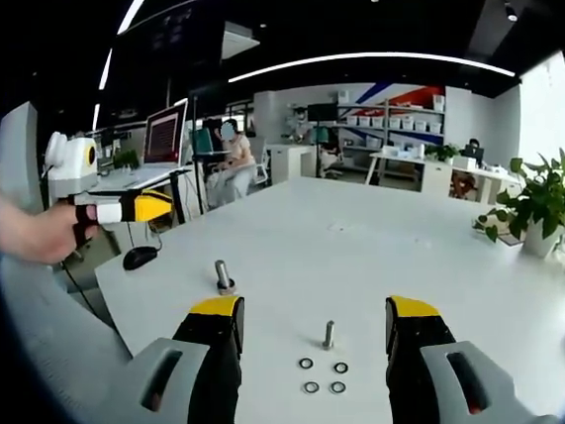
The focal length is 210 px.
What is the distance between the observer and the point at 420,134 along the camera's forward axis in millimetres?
4594

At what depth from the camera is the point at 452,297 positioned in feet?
0.909

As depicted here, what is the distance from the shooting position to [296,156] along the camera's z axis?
427.6 cm

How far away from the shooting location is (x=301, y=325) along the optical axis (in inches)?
11.42

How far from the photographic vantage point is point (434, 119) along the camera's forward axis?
166.87 inches

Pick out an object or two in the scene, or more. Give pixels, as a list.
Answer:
- leafy green potted plant (544, 204)

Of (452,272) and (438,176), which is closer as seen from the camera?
(452,272)

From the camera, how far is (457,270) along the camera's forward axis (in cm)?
34.4

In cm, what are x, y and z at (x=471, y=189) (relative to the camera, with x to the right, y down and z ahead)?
(398.9, -47.7, 311.7)

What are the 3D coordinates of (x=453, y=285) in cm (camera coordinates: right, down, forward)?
(34.5, 15.6, 30.6)

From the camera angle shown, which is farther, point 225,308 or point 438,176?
point 438,176

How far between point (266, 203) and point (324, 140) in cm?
428.3

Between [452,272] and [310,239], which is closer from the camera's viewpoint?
[452,272]

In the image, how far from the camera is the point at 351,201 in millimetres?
837

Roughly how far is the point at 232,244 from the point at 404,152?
3.699 m

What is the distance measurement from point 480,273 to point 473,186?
4567 mm

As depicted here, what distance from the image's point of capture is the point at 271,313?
1.046 ft

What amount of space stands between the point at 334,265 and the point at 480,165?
4328mm
